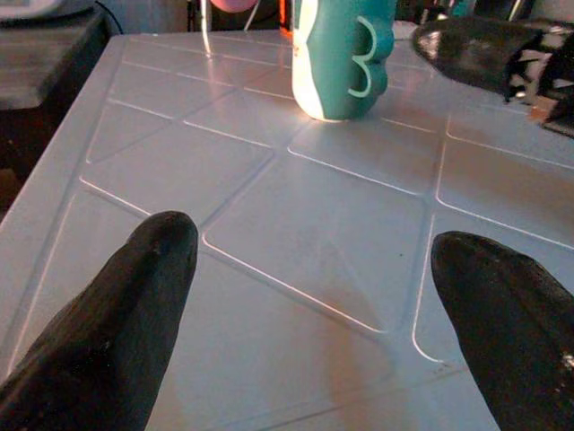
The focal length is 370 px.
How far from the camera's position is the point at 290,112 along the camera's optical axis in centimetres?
31.7

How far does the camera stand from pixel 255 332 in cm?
13.6

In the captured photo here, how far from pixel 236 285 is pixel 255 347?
3.1 cm

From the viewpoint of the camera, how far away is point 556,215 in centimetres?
20.5

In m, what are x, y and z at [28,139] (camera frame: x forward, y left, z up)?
(0.385, 0.282, 0.081)

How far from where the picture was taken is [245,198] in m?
0.208

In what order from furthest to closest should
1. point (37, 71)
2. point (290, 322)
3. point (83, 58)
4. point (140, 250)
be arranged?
point (83, 58) > point (37, 71) > point (290, 322) > point (140, 250)

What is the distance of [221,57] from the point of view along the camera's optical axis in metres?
0.467

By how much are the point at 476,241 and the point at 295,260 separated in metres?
0.092

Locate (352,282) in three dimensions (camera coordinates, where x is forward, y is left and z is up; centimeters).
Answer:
(15.9, -2.7, -2.9)

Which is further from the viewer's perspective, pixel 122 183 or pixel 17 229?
pixel 122 183

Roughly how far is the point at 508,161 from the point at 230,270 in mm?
214

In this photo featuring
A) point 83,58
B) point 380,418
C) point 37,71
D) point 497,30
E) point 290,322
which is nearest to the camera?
point 380,418

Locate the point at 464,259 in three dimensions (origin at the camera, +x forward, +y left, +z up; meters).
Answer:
(0.087, -0.042, -0.011)

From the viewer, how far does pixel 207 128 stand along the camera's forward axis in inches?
11.26

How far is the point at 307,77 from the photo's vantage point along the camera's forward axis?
0.290 m

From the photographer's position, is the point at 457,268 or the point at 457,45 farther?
the point at 457,45

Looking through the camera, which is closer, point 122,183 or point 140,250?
point 140,250

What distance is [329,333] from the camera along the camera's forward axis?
13.7 cm

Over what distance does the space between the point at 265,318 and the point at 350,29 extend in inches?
8.21

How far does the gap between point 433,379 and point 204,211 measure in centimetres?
13.4

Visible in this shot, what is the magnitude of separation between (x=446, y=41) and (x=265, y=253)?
0.141 meters

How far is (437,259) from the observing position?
9.9 centimetres
